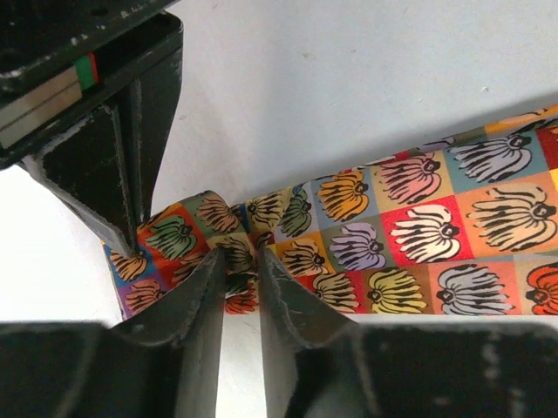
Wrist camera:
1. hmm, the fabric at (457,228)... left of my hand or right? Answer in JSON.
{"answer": "right"}
